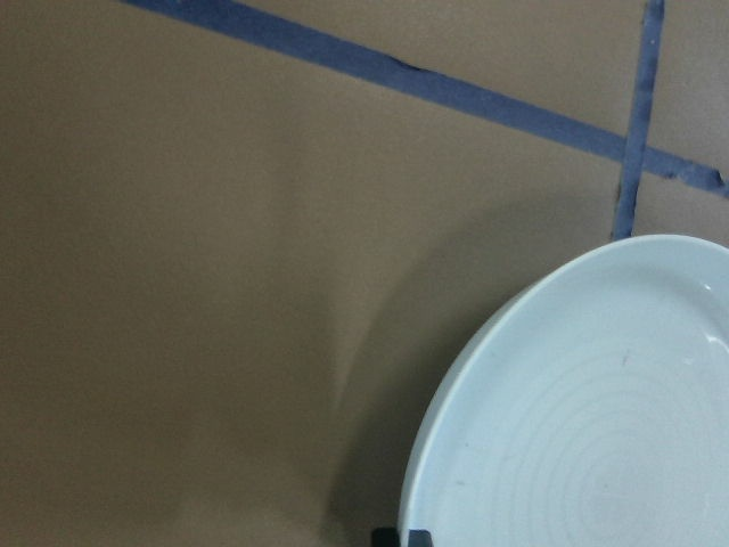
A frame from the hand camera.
**What's the depth of the spot at pixel (85, 459) in this frame? (Unit: meters)**
Close to 0.135 metres.

**At what distance from the camera does the spot at pixel (550, 108) appear? (Unit: meters)**
The depth is 0.183 metres.

**Can you tell me which is farther away, the spot at pixel (270, 227) or the spot at pixel (686, 466)?**
The spot at pixel (686, 466), it's more distant.

**Is the spot at pixel (504, 345) less than 0.39 metres out from the lens?**
Yes.

**Estimate the camera's range to the spot at pixel (671, 55). (Unit: meters)**
Around 0.203 metres.

**What is the distance between the camera and the spot at pixel (656, 494)? (Unit: meters)**
Roughly 0.204 metres from the viewpoint.

